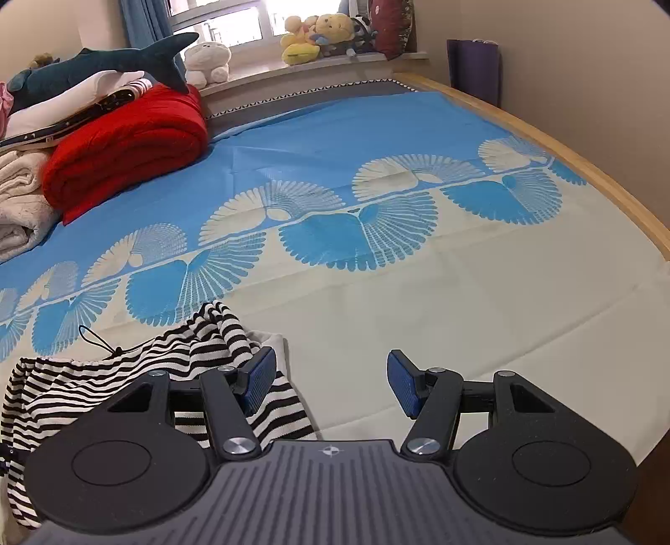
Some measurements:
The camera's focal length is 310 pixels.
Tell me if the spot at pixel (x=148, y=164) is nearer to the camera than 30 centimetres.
No.
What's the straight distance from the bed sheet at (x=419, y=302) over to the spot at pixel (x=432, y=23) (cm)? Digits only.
131.2
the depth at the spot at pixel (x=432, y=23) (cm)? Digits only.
92.9
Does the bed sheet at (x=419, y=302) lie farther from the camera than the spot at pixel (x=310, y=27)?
No.
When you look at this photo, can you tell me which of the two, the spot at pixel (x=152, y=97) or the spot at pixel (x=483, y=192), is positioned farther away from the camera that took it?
spot at pixel (x=152, y=97)
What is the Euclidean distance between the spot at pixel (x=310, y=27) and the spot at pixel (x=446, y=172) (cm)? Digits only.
112.2
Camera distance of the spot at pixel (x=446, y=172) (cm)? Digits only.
52.5
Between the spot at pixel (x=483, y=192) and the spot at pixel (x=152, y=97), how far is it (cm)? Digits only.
95.3
